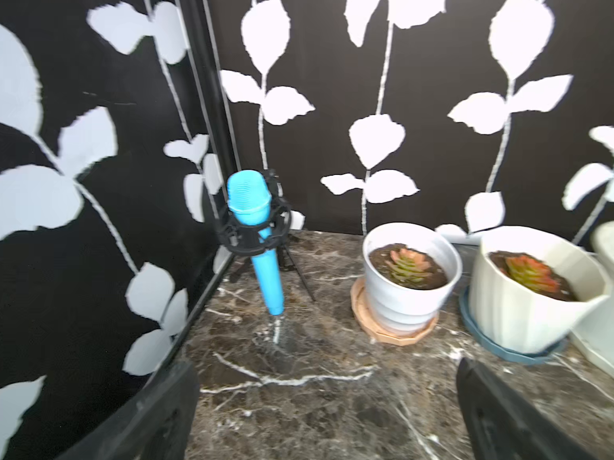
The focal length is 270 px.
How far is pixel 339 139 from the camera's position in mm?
508

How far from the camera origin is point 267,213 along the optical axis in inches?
13.04

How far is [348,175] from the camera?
0.55 m

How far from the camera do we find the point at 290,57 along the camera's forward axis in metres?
0.45

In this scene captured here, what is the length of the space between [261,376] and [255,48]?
48.4cm

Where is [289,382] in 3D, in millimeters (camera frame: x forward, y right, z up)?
(363, -21, -188)

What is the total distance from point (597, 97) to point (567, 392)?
414 millimetres

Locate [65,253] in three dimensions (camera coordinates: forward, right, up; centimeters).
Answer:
(30.3, -25.4, -2.3)

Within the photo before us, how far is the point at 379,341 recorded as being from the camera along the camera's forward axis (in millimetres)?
394

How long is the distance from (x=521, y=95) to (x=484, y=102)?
0.177 feet

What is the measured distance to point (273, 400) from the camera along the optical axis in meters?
0.35

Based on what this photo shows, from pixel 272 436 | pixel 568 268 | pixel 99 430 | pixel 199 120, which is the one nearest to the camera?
pixel 99 430

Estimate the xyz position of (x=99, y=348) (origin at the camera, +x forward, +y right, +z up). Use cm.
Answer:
(34.9, -25.1, -13.4)

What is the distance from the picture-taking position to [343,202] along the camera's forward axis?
0.58m

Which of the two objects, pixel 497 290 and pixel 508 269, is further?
pixel 508 269

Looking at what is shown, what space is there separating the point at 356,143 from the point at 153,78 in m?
0.34

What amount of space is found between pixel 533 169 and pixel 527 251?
0.587 feet

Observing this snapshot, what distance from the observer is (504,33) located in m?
0.36

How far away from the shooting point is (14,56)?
0.25 m

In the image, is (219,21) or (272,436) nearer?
(272,436)

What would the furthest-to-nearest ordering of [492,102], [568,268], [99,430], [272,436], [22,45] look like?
[492,102]
[568,268]
[272,436]
[22,45]
[99,430]

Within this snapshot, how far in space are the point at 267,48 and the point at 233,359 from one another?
46.6cm
